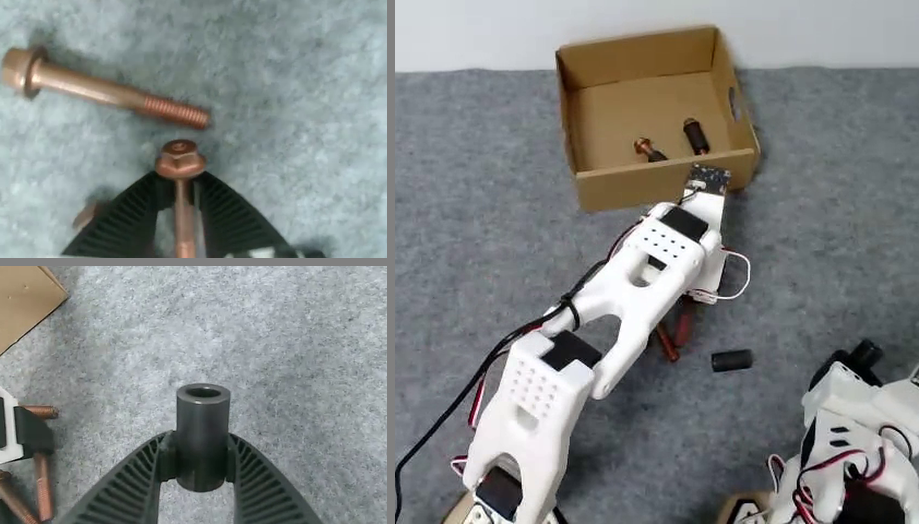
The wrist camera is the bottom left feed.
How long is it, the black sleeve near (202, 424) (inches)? Around 1.6in long.
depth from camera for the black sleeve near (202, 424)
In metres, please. I'd say 0.111m.
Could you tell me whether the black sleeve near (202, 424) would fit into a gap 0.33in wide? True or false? false
